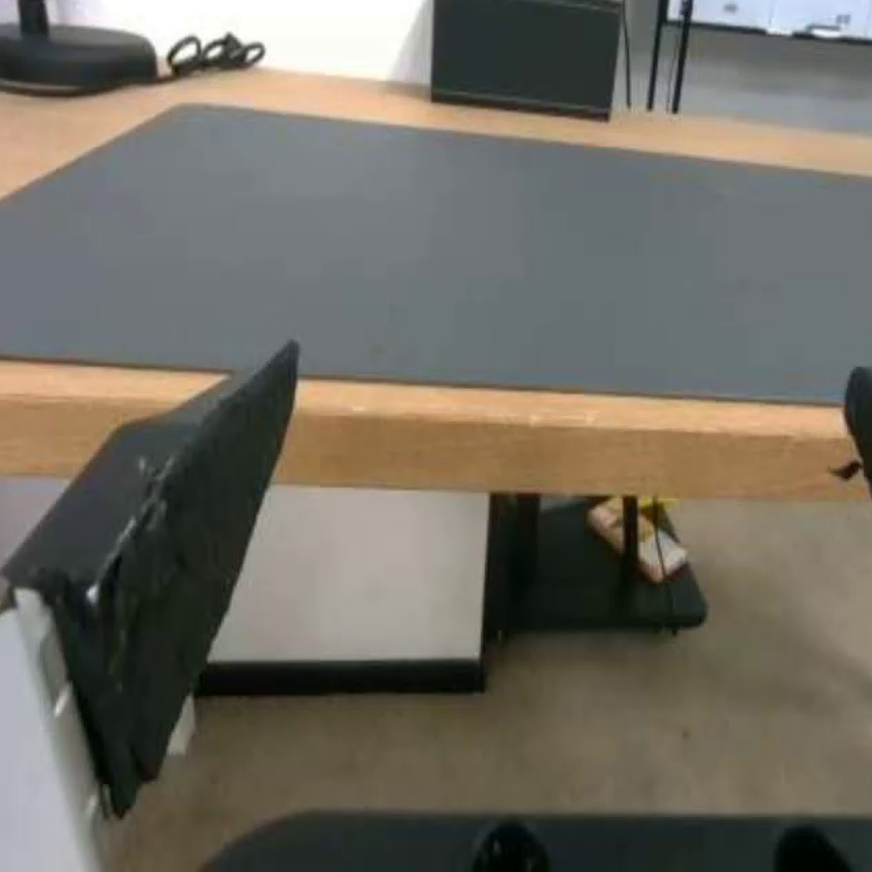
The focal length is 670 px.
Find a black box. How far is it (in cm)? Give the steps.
Position in the image: (515, 50)
Endpoints: (435, 38), (617, 59)
Apparent size = √((617 − 435)² + (59 − 38)²) = 183 px
Real size ≈ 19.5 cm
Distance = focal length × real size ÷ apparent size = 670 × 19.5 ÷ 183 = 71.4 cm
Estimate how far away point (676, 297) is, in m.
0.339
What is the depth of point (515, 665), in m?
1.173
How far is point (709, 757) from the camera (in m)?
1.063
